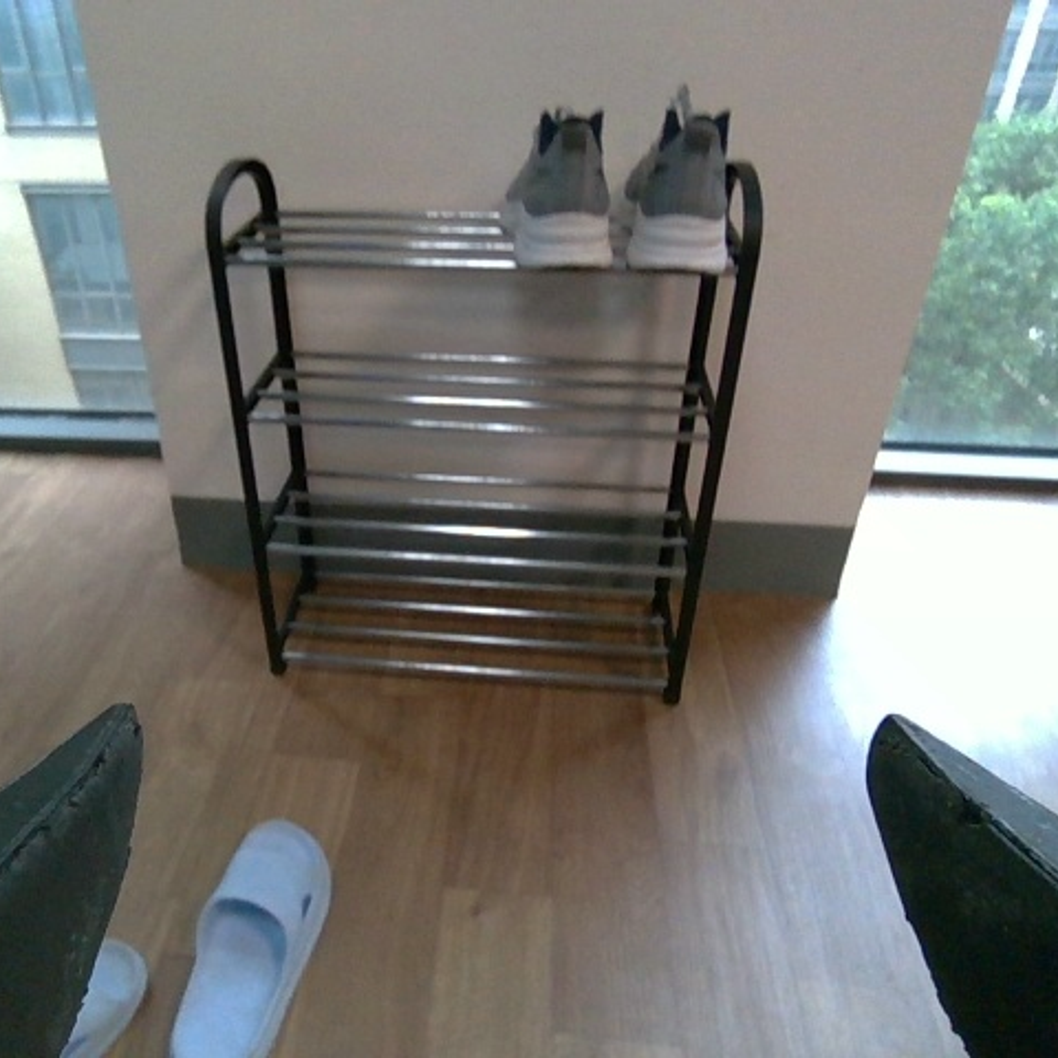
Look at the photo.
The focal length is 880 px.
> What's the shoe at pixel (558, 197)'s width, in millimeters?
85 mm.
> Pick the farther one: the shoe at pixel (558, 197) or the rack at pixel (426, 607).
The rack.
